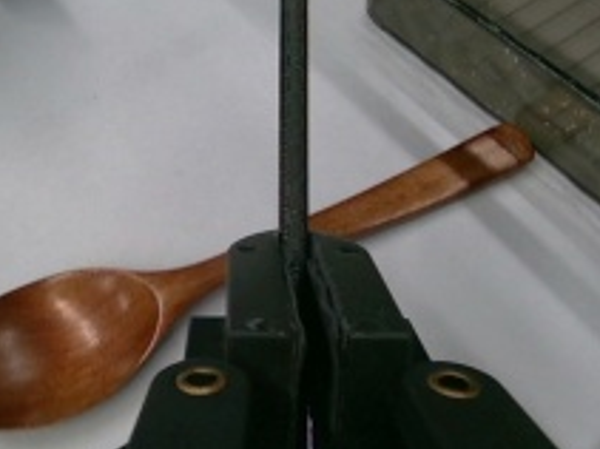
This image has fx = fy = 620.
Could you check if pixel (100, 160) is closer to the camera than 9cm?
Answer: no
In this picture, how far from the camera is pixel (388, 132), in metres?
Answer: Estimated at 0.206m.
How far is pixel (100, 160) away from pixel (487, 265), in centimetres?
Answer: Roughly 12.9cm in a straight line.
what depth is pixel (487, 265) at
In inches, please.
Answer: About 7.1in.
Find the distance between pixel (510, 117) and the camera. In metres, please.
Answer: It's about 0.198m away.
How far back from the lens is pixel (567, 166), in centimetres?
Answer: Pixel (567, 166) sits about 18.9cm away.
